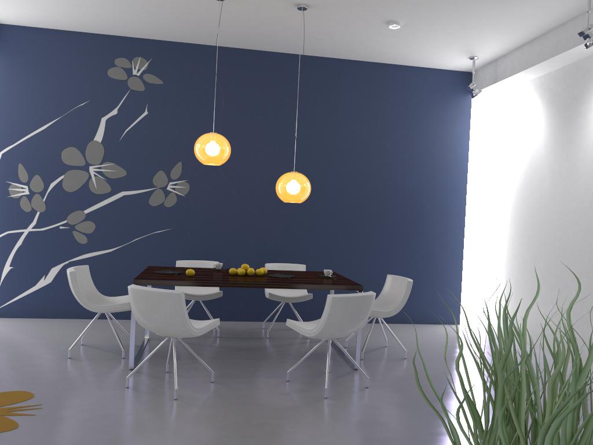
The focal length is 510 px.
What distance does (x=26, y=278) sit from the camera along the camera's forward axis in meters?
6.19

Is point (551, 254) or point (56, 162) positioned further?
point (56, 162)

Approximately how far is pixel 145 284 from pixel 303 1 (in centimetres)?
309

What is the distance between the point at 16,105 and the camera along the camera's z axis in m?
6.14

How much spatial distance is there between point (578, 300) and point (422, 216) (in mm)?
2262

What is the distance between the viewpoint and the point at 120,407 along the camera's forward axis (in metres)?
3.59

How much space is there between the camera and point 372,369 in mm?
4777

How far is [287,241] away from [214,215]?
998mm

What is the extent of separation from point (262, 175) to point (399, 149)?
6.25 ft

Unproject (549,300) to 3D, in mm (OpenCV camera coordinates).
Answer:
(2832, 871, 5741)

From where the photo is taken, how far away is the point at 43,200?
6.21 m

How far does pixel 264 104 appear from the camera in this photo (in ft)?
21.7

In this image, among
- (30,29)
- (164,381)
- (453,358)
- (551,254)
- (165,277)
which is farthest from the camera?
(30,29)

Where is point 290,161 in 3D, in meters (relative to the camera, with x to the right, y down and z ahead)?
(-0.08, -0.79, 6.70)

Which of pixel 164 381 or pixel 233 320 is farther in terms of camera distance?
pixel 233 320

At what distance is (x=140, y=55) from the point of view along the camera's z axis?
6361 mm

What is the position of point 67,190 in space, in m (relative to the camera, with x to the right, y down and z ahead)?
(-2.79, -0.39, 6.25)

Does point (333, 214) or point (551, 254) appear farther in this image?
point (333, 214)

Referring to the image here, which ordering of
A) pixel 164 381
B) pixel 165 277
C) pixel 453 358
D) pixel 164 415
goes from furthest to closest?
pixel 453 358 → pixel 165 277 → pixel 164 381 → pixel 164 415

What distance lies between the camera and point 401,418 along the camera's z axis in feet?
11.9

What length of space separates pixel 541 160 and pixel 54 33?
19.6ft

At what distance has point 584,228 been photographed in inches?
208

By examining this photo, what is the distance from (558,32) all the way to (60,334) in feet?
20.2
